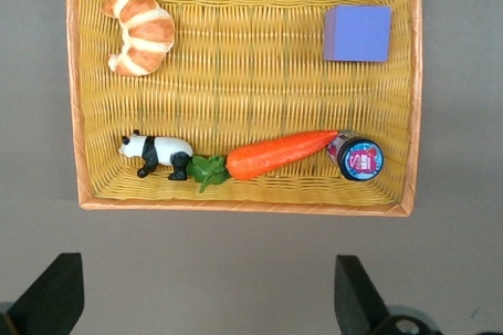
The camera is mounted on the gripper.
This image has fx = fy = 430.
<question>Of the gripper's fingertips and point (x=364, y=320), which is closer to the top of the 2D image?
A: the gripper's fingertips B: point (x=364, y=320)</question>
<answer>A</answer>
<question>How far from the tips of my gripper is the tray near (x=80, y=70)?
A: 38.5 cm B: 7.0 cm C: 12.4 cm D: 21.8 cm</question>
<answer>A</answer>
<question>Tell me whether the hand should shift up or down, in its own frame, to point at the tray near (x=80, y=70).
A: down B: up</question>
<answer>B</answer>
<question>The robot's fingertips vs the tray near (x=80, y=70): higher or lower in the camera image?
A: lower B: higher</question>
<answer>A</answer>
